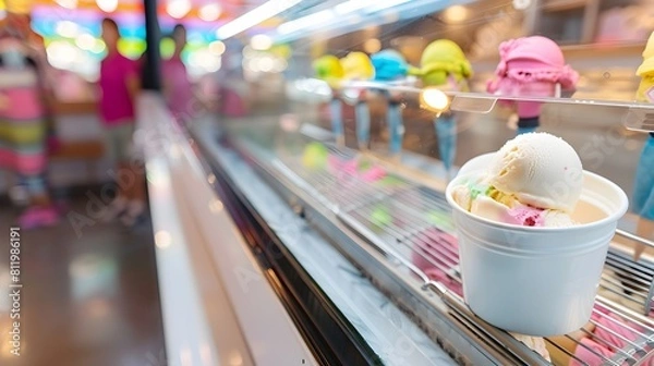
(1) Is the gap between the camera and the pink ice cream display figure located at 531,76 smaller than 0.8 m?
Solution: yep
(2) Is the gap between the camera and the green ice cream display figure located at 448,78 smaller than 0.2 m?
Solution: nope
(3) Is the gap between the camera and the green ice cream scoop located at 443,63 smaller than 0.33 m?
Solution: nope
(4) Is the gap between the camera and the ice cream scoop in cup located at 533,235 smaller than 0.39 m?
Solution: yep
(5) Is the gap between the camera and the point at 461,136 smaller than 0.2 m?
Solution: nope
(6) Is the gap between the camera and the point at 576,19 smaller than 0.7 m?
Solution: yep
